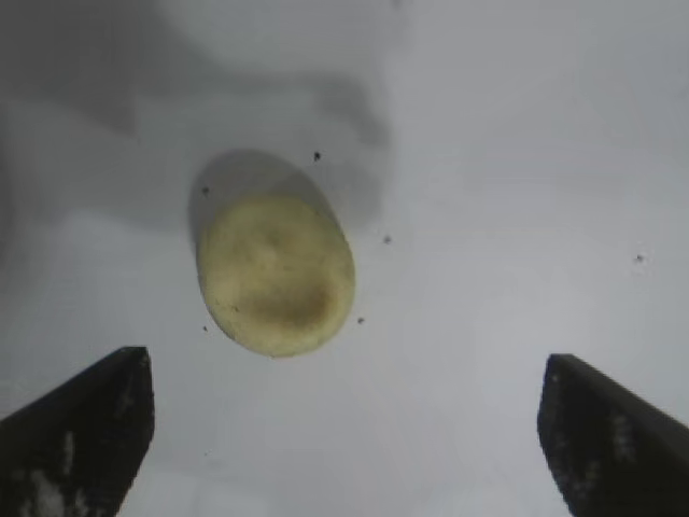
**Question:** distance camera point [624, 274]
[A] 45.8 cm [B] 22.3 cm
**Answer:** [B]

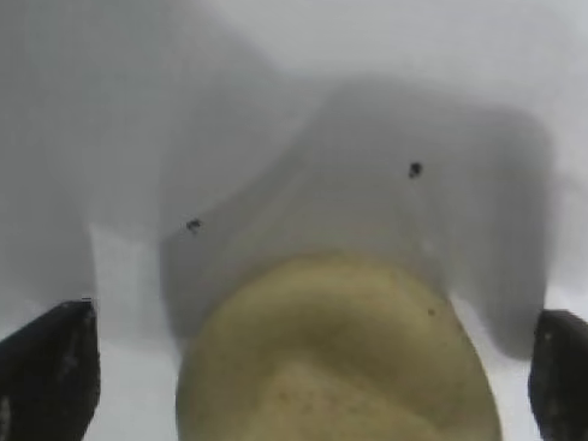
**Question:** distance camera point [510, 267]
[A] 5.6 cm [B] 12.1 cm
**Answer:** [B]

